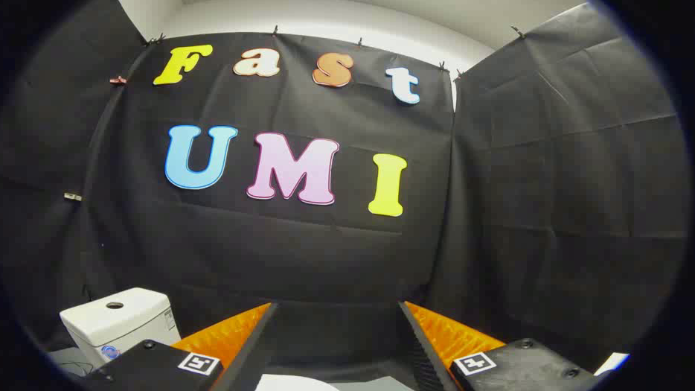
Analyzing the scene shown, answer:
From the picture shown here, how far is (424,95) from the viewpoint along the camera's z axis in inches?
46.80

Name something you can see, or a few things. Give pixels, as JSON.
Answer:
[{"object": "white ceramic cistern", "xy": [117, 322]}]

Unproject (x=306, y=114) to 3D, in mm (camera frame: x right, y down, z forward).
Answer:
(-185, -423, 1040)

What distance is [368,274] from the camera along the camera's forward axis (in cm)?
100.0

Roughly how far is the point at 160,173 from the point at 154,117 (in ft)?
1.144

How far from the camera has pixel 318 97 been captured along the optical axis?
1.066 m

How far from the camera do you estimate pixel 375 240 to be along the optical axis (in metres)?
1.026

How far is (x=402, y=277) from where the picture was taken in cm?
104.5

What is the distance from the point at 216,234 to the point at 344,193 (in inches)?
22.27

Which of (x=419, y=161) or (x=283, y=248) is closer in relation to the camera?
(x=283, y=248)

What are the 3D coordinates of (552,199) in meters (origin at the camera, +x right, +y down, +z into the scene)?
(0.699, 0.007, 0.612)

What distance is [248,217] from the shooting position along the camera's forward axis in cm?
90.5

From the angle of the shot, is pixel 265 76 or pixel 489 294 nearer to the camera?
pixel 489 294

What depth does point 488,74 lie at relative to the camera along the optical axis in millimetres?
965

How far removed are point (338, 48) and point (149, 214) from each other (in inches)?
53.07

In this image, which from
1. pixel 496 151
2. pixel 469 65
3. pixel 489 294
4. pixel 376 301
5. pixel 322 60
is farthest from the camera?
pixel 469 65

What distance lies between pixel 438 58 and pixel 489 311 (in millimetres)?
1647

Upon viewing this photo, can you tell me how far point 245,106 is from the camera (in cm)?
97.5
